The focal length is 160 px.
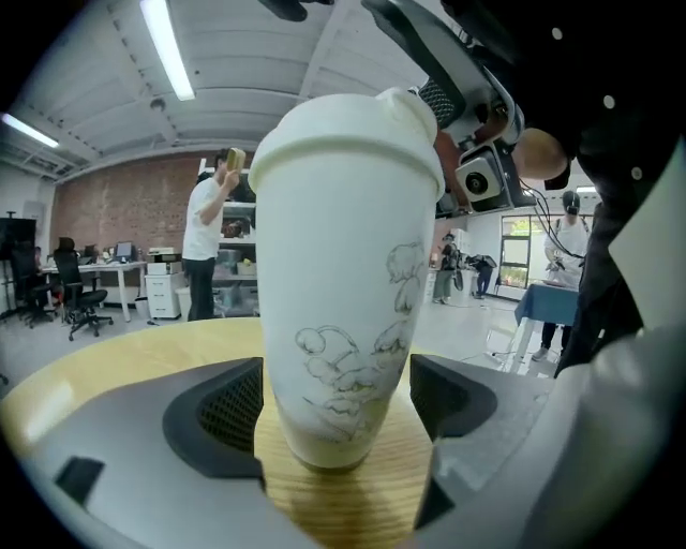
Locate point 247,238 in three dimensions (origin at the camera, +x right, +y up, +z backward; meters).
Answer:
(-1.128, 0.460, -1.737)

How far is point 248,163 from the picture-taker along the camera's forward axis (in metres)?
2.04

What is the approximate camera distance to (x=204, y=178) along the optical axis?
133.4 cm

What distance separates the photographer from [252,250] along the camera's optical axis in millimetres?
2132

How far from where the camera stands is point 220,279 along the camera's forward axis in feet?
5.26

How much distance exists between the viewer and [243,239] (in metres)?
1.70

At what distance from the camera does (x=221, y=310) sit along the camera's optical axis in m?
1.64

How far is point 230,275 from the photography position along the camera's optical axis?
165.7 cm

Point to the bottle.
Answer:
(348, 280)

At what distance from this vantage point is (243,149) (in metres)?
1.92
